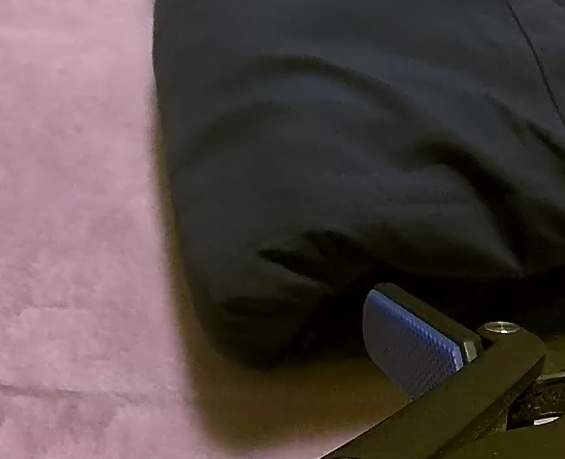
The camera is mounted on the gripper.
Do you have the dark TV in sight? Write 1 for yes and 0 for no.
0
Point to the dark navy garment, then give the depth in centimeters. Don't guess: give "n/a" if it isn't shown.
(402, 72), 22.8 cm
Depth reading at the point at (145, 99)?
The depth is 37.1 cm.
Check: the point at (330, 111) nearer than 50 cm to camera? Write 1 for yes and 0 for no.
1
